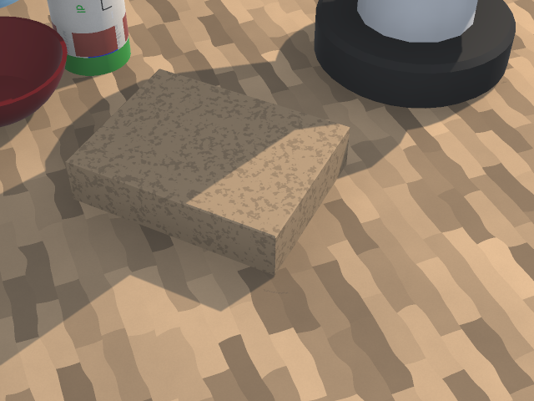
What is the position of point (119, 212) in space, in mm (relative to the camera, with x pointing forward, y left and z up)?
(472, 84, -7)

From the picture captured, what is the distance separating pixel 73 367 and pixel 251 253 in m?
0.108

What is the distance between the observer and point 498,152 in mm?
518

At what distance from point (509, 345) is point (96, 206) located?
24.0cm

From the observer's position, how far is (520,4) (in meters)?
0.644

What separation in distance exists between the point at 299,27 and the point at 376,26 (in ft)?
0.281

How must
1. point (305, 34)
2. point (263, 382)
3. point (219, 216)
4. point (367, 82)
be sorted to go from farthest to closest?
1. point (305, 34)
2. point (367, 82)
3. point (219, 216)
4. point (263, 382)

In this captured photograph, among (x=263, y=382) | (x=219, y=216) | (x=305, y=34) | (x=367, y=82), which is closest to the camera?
(x=263, y=382)

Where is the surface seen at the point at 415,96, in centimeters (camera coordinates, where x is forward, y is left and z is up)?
(53.9, -9.6, 6.8)

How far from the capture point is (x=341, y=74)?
556 mm

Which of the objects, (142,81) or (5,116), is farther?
(142,81)

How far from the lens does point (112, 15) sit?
0.551m

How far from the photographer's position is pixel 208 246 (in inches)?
17.90

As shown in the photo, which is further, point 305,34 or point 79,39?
point 305,34

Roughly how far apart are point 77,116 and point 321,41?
172 millimetres

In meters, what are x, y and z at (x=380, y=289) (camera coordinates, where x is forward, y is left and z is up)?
(0.438, -0.060, -0.047)

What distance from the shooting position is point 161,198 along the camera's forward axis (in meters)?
0.446

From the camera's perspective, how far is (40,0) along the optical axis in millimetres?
646

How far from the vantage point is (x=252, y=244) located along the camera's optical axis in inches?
17.14

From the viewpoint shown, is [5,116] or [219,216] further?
[5,116]

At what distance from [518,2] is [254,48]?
217 millimetres

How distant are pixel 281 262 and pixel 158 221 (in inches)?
2.86

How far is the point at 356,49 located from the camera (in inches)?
21.18
